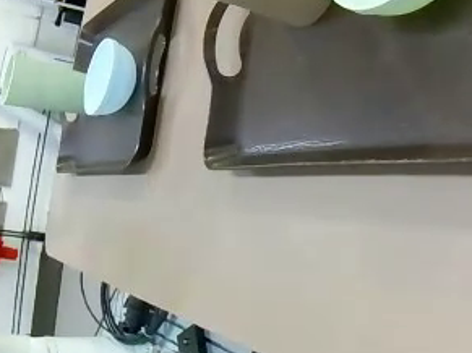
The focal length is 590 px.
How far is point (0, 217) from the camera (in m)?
4.212
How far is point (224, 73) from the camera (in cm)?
61.5
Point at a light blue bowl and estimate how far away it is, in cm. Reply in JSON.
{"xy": [112, 76], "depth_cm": 76.0}
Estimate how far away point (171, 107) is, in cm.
71.9
